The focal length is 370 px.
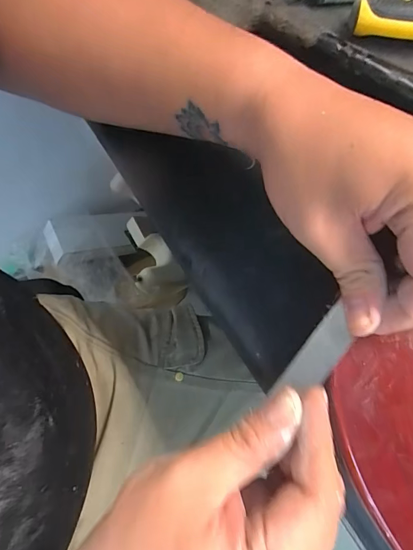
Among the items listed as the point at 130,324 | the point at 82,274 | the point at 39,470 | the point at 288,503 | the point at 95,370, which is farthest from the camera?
the point at 82,274

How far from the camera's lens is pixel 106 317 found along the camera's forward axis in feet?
1.47

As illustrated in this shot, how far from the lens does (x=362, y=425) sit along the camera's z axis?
0.582 ft

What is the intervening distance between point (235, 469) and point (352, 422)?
6.2cm

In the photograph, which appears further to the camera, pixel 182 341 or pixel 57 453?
pixel 182 341

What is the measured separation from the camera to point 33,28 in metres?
0.21

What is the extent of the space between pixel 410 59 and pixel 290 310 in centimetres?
23.0

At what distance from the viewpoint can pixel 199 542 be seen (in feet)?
0.49

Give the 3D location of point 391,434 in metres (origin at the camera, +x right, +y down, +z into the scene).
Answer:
(0.091, 0.078, 0.174)

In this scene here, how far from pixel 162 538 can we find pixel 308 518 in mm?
61

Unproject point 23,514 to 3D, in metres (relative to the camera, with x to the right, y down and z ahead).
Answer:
(-0.120, 0.158, 0.253)

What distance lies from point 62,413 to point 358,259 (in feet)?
0.82

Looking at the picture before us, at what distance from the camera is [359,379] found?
18.3cm

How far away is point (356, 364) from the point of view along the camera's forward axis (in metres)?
0.18

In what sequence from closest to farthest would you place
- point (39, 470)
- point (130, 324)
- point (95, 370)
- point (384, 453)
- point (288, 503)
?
point (288, 503) → point (384, 453) → point (39, 470) → point (95, 370) → point (130, 324)

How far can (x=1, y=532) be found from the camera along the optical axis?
239mm

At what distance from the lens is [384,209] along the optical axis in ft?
0.49

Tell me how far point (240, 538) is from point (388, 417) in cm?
8.9

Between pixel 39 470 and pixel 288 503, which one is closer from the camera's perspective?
pixel 288 503

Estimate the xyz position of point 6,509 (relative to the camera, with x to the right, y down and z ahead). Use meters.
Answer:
(-0.123, 0.145, 0.238)

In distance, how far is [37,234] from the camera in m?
0.91
